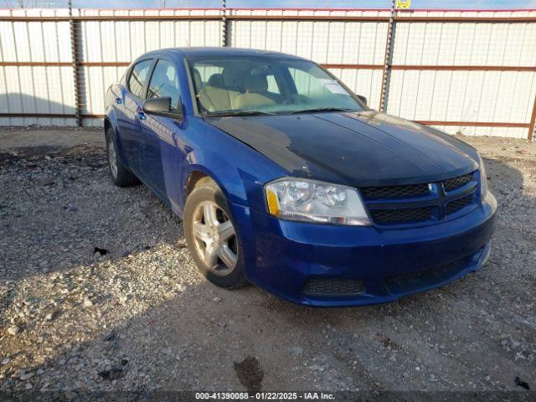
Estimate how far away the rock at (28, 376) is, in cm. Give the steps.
Edges: (19, 378), (35, 374)
Real span ≈ 8.2 cm
Span in the image = √((35 - 19)² + (378 - 374)²) = 16 px
Focal length ≈ 440 px
Depth = focal length × real span / span in the image = 440 × 8.2 / 16 = 225.5 cm
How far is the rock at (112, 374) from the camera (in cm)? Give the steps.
Edges: (99, 376), (122, 369)
Real span ≈ 12.4 cm
Span in the image = √((122 - 99)² + (376 - 369)²) = 24 px
Depth = focal length × real span / span in the image = 440 × 12.4 / 24 = 227.3 cm
